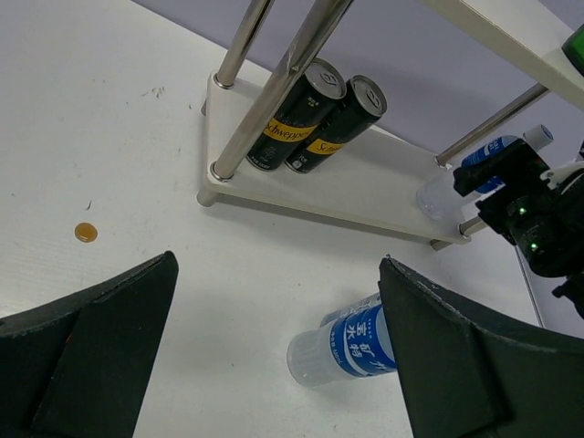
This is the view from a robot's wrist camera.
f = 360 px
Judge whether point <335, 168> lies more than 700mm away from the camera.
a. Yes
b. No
b.
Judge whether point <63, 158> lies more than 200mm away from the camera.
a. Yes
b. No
a.
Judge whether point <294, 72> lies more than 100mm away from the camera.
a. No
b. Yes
b.
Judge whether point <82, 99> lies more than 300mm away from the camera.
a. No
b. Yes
b.
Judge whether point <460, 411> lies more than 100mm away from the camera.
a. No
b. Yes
a.
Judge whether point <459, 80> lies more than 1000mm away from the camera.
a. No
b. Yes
a.
